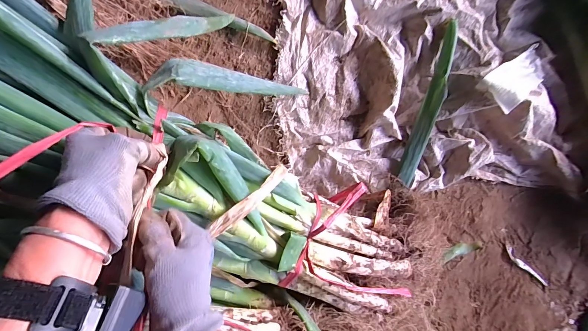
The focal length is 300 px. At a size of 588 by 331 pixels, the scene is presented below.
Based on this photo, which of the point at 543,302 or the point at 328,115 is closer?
the point at 328,115

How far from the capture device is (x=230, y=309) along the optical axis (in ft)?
1.360

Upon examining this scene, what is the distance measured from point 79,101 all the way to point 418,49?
20.90 inches

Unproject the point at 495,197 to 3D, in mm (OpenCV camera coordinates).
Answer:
(403, 64, 594)

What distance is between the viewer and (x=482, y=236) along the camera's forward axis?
23.18 inches

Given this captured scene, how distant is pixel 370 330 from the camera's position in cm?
45.0

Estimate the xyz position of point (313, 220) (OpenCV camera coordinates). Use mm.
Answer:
(28, 79, 431)

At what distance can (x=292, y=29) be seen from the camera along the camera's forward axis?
1.717 ft

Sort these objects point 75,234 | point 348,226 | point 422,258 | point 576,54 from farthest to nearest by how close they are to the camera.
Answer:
1. point 576,54
2. point 422,258
3. point 348,226
4. point 75,234

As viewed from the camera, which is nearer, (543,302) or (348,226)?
(348,226)

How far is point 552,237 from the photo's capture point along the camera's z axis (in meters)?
0.612

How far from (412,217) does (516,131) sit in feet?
0.844

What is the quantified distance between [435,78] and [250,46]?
338mm

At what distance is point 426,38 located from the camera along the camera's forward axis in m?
0.542

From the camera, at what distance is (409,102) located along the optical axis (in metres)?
0.559

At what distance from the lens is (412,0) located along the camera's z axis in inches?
20.99

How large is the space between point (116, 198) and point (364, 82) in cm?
45.3

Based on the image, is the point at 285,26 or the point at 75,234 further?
the point at 285,26

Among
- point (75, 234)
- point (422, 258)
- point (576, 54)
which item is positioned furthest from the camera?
point (576, 54)

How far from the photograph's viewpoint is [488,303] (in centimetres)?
59.2

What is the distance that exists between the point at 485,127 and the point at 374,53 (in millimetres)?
264

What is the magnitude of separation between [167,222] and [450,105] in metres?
0.506

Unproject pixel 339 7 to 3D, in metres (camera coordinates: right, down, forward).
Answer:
(0.080, -0.279, 0.524)
